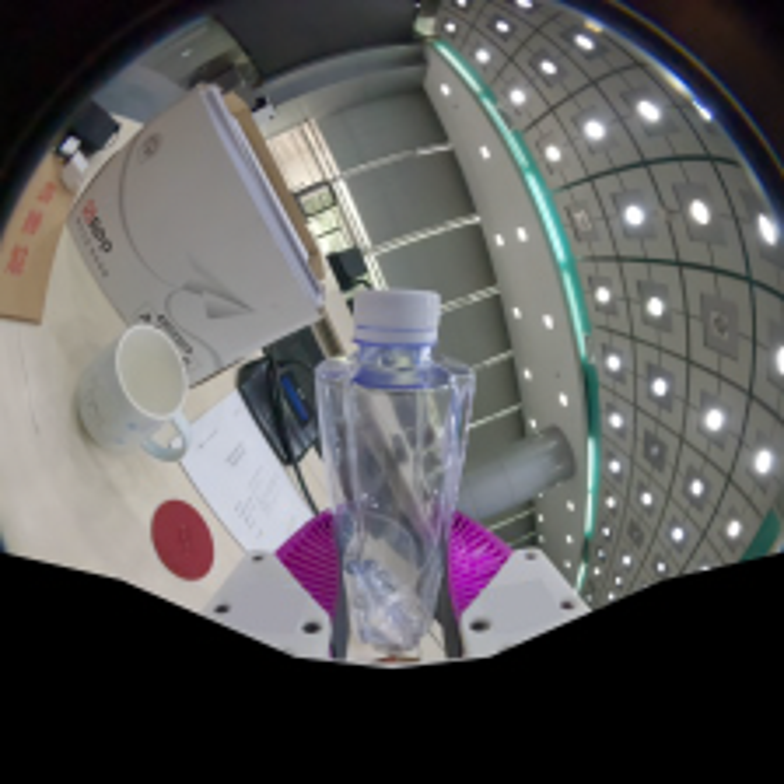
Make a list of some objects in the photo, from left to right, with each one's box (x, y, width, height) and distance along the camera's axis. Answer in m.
- red round coaster: [150, 500, 64, 81], 0.232 m
- white paper sheet: [182, 392, 130, 161], 0.381 m
- black electronic device: [238, 357, 80, 109], 0.529 m
- black electronic device: [326, 248, 42, 42], 4.175 m

